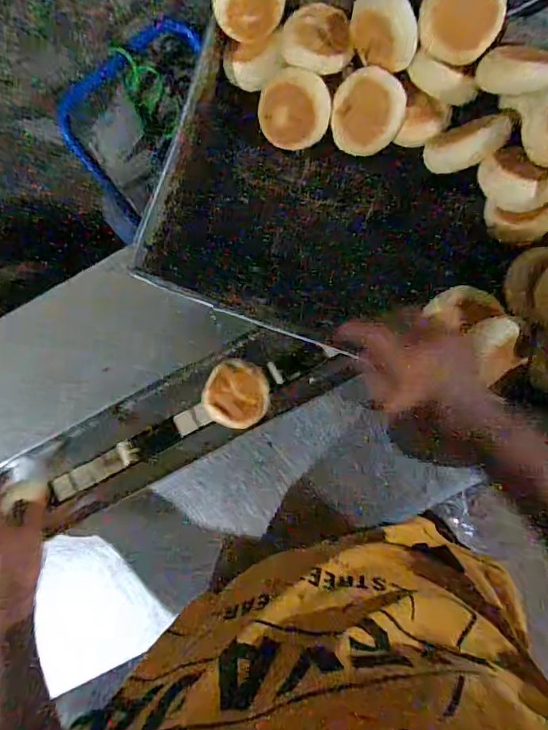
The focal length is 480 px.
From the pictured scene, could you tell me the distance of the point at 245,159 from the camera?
558 mm

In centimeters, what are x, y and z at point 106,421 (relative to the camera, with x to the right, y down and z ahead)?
(-21.5, 7.3, 60.4)

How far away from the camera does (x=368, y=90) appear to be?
53.5 cm

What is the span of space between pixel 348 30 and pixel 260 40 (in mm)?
97

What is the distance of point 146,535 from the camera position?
0.56m

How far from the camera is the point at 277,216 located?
56.5 cm

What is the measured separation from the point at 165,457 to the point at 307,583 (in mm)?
268

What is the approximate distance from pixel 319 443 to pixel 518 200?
329mm

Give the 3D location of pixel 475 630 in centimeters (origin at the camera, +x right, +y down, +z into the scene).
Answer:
(15.4, 20.5, 37.5)

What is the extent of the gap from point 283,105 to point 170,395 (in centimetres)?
36.6

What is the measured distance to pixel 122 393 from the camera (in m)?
0.60

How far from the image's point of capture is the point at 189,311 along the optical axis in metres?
0.58

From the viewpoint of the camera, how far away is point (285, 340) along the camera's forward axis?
0.57 metres

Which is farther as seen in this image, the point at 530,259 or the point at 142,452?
the point at 142,452

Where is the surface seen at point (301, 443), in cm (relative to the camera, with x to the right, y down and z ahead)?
(3.2, 9.2, 56.6)

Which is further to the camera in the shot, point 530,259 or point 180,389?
point 180,389

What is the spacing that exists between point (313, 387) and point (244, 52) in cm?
38.4

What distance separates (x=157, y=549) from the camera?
0.55m

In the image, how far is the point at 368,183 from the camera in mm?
564

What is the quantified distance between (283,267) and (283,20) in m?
0.27
